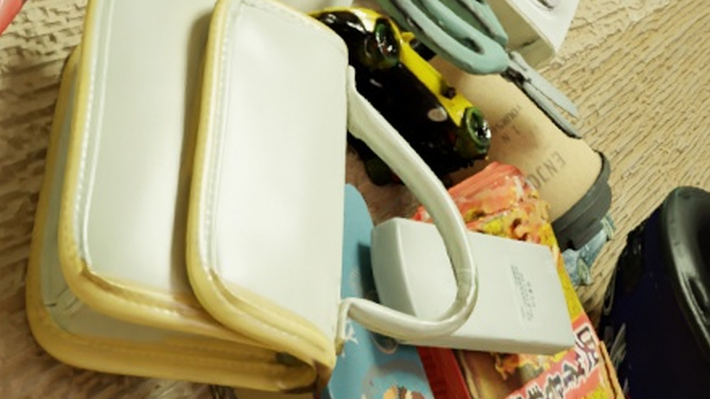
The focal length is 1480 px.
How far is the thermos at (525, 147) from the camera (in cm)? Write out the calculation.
Edge pixels: (434, 56), (588, 239)
Physical size parallel to the image plane ≈ 14.3 cm
Size in the image = sqrt((588 - 434)^2 + (239 - 56)^2) = 239 px
Distance = focal length * physical size / size in the image = 1480 * 14.3 / 239 = 88.6 cm
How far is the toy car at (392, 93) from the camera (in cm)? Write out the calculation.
Edge pixels: (341, 7), (395, 182)
Physical size parallel to the image plane ≈ 9.8 cm
Size in the image = sqrt((395 - 341)^2 + (182 - 7)^2) = 183 px
Distance = focal length * physical size / size in the image = 1480 * 9.8 / 183 = 79.3 cm
